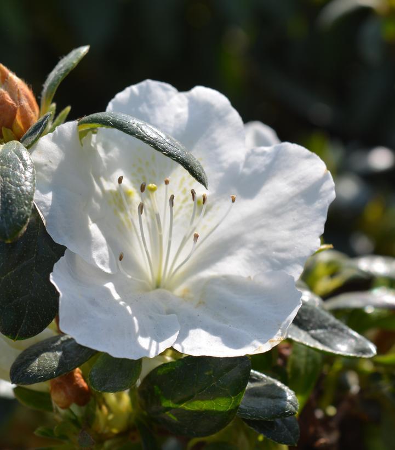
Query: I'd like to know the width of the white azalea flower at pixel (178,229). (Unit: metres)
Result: The width of the white azalea flower at pixel (178,229) is 0.061 meters.
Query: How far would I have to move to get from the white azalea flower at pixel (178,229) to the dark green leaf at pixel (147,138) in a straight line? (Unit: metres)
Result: The white azalea flower at pixel (178,229) and the dark green leaf at pixel (147,138) sit about 0.042 meters from each other.
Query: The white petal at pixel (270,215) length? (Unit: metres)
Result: From one end to the other, the white petal at pixel (270,215) is roughly 0.037 meters.
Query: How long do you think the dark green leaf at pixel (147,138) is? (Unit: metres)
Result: The object referred to as the dark green leaf at pixel (147,138) is roughly 0.027 meters long.
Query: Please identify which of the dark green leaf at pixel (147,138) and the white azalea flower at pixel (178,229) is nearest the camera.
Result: For the dark green leaf at pixel (147,138) versus the white azalea flower at pixel (178,229), closer to the camera is the dark green leaf.
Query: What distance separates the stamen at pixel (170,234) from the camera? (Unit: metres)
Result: The stamen at pixel (170,234) is at a depth of 0.230 meters.
